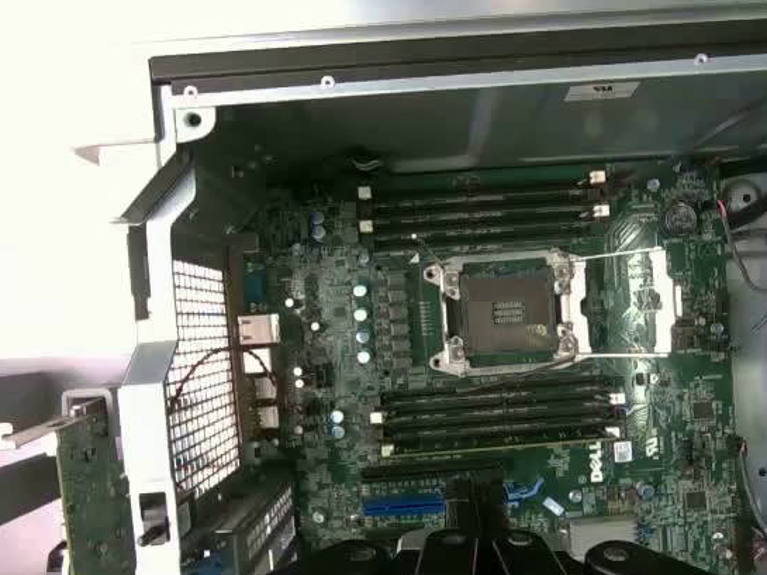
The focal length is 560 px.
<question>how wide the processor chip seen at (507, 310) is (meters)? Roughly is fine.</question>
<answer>0.06 m</answer>
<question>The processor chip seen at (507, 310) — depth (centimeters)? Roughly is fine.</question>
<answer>35 cm</answer>
